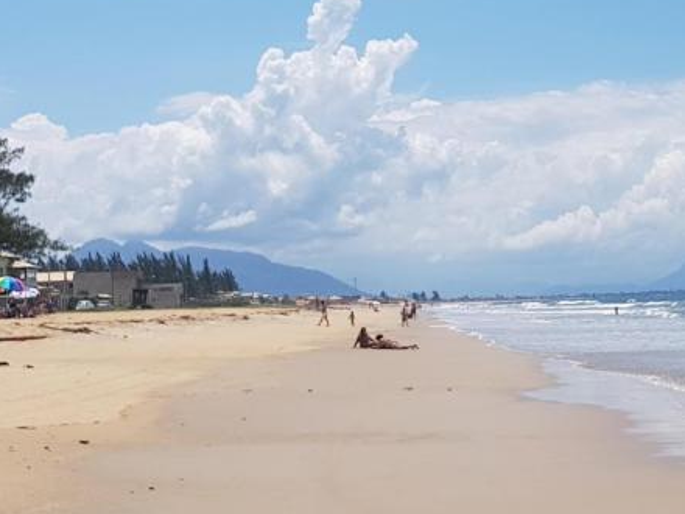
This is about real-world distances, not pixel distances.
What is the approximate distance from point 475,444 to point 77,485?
13.8 feet

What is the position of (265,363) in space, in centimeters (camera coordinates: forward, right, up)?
(2749, -166, -240)

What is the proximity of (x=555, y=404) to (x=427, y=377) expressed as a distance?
20.4ft

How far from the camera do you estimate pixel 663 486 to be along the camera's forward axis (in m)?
9.07

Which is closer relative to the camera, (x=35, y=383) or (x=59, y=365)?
(x=35, y=383)

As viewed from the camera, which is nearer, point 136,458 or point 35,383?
point 136,458

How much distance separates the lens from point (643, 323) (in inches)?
2498

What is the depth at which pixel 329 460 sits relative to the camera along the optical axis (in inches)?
433

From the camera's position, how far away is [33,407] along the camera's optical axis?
15.6 metres

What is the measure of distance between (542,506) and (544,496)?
18.5 inches

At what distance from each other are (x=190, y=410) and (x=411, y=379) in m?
7.04

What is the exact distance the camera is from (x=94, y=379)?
69.3ft

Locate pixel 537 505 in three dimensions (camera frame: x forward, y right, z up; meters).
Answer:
(8.32, 1.36, -1.73)

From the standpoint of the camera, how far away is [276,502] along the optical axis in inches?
341

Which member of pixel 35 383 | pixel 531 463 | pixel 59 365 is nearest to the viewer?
pixel 531 463

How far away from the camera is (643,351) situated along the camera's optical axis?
32492 mm

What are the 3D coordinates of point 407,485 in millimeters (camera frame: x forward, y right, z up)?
(9383, 511, -1770)

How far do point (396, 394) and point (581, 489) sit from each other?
9.57 metres

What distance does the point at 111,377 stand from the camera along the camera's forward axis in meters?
21.6

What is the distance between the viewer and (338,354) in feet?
103

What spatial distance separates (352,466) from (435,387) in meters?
9.86

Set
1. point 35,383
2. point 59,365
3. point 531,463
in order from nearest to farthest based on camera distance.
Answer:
point 531,463
point 35,383
point 59,365
